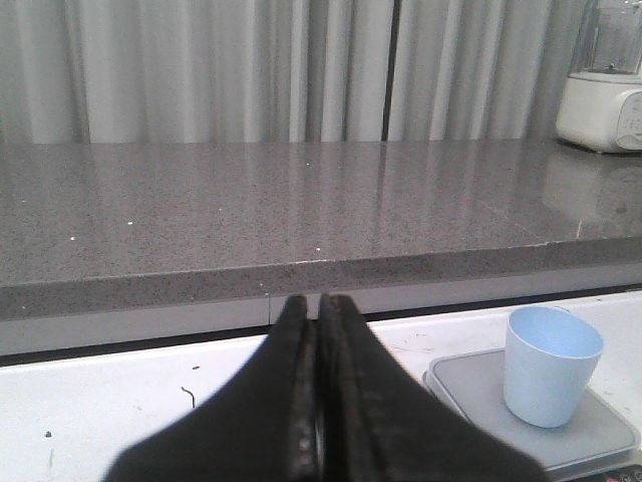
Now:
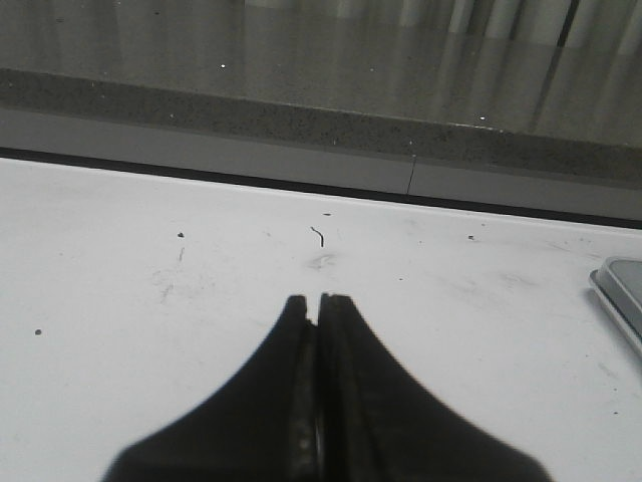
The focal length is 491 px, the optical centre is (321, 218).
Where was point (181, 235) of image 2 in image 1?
[48, 434]
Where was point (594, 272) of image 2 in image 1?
[425, 374]
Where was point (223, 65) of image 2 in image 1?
[72, 238]
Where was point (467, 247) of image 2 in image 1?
hidden
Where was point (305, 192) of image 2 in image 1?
[173, 345]
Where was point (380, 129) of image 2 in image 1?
[231, 278]
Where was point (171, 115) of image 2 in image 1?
[22, 308]
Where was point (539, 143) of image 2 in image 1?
[366, 263]
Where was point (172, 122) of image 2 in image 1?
[24, 313]
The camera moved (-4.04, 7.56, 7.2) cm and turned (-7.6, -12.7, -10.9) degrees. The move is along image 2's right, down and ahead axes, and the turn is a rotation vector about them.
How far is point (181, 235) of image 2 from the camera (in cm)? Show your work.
Same point in image 1: (48, 434)
Lens distortion: small
Corrected for the turn = (48, 434) rotated by (7.6, 12.7, 10.9) degrees = (159, 306)
Parallax in y = 306 - 235 = 71 px
Pixels from centre = 306 - 218 = 88 px
Depth = (focal length * move down - pixels from centre * move ahead) / parallax = (491 * 7.56 - 88 * 7.2) / 71 = (3711.96 - 633.6) / 71 = 3078.36 / 71 = 43.4 cm
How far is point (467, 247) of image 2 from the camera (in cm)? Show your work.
Same point in image 1: hidden, so can't triangulate
Depth ~ 47.9 cm
